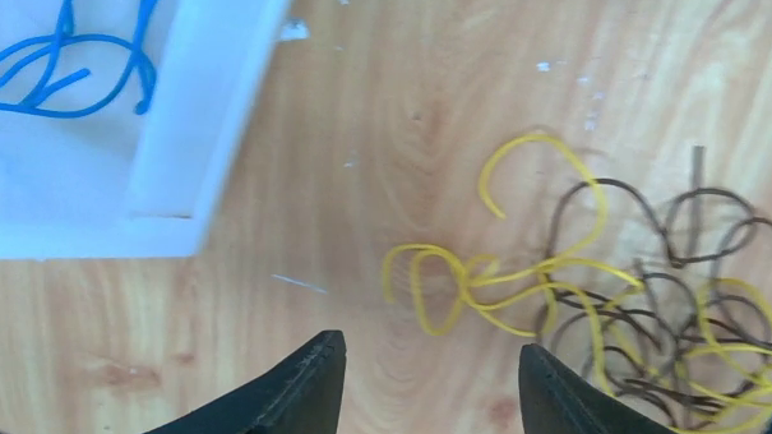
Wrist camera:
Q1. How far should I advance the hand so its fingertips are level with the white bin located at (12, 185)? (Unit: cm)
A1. 3.4 centimetres ahead.

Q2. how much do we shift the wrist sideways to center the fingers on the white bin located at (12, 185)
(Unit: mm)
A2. That's 118 millimetres to the left.

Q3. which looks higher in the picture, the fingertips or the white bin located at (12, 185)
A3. The white bin located at (12, 185) is higher in the picture.

